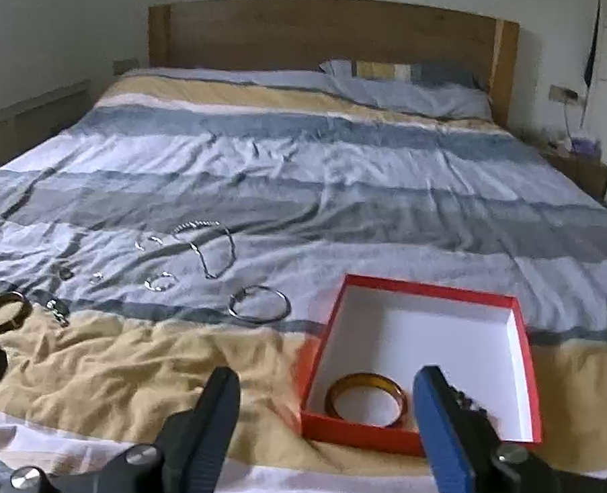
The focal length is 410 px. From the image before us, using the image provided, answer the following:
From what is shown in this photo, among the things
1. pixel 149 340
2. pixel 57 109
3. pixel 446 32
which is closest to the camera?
pixel 149 340

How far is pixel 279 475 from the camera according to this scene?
0.284 metres

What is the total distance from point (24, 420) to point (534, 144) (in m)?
2.147

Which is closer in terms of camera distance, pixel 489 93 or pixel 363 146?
pixel 363 146

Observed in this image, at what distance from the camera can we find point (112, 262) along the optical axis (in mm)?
540

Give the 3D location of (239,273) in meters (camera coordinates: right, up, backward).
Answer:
(-0.083, -0.035, -0.530)

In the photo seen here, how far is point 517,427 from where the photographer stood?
12.48 inches

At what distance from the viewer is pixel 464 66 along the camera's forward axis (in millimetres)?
1748

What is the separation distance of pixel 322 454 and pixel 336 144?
92.0 centimetres

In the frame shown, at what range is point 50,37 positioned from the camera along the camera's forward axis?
1621 millimetres

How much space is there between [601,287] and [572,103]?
1.815 m

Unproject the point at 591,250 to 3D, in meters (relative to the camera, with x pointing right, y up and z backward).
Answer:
(0.500, -0.002, -0.592)

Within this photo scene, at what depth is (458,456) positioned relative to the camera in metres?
0.072

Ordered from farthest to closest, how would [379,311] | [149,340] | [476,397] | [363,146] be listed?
[363,146] > [379,311] > [149,340] > [476,397]

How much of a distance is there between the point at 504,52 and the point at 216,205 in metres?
1.708

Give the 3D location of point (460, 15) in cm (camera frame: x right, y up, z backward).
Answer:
(72.8, 111.4, -164.5)

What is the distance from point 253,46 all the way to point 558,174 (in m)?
1.502

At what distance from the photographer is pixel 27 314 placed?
0.434 metres

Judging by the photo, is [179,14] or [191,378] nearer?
[191,378]

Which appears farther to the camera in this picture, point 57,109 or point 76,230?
point 57,109

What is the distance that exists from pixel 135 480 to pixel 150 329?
1.281ft

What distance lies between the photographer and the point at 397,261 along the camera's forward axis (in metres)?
0.561

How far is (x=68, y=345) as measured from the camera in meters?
0.393
